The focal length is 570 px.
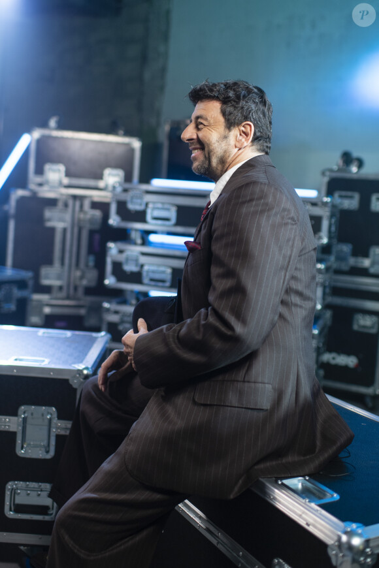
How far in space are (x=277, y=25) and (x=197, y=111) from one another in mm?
4059

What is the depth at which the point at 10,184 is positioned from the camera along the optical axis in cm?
580

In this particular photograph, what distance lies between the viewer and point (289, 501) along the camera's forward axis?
1.26 metres

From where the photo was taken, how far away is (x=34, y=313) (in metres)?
4.68

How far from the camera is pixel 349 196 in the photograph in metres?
4.15

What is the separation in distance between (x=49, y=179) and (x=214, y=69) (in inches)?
76.1

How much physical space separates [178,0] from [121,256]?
2.92m

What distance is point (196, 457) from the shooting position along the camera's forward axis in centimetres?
129

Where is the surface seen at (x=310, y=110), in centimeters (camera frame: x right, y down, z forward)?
(107, -154, 505)

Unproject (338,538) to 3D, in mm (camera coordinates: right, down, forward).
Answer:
(290, 496, 1106)

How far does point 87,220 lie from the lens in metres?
4.73

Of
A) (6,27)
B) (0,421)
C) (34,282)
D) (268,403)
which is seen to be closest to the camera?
(268,403)

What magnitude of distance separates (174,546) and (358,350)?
2.83 meters

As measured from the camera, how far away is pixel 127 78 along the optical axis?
5645 mm

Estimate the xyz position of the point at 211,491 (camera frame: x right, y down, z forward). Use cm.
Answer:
(5, 47, 128)

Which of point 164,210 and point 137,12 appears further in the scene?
point 137,12

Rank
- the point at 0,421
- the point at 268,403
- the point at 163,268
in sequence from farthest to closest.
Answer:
1. the point at 163,268
2. the point at 0,421
3. the point at 268,403

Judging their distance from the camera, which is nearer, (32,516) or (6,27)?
(32,516)

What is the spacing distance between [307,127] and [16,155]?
2.76m

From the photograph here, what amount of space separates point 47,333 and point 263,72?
368 centimetres

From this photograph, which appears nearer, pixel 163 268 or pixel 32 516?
pixel 32 516

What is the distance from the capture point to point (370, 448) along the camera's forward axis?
1.63m

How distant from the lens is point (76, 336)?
250 centimetres
